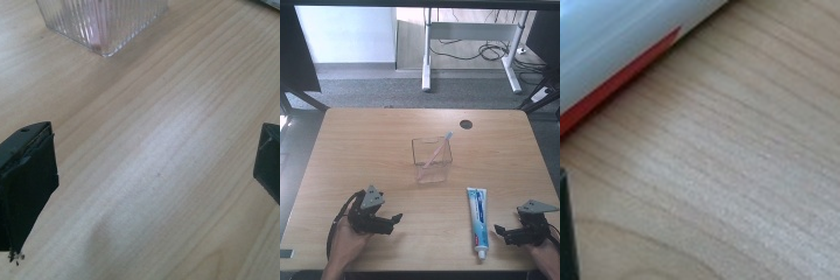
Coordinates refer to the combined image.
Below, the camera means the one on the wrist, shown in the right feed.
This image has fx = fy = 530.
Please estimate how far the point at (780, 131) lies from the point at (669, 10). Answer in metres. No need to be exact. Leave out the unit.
0.04
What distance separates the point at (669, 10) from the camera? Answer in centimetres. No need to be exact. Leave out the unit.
12
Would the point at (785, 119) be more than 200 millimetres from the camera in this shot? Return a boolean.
false
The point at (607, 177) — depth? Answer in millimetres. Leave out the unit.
123
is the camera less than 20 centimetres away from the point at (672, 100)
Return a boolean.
true
